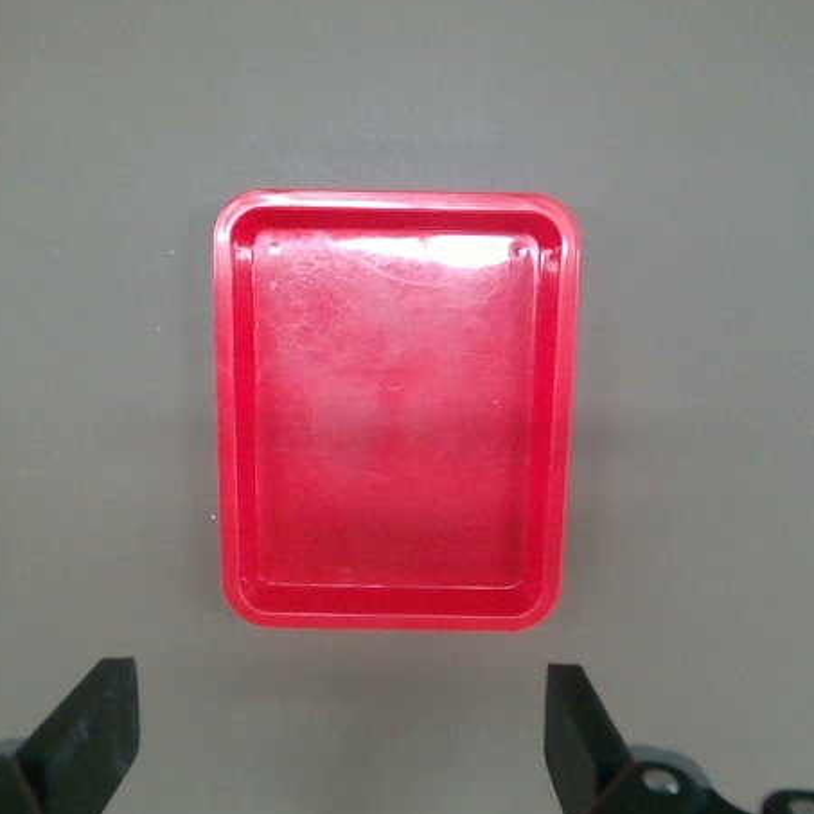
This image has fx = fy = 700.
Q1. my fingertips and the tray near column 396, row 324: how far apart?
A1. 397 mm

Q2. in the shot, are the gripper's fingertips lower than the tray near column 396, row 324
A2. yes

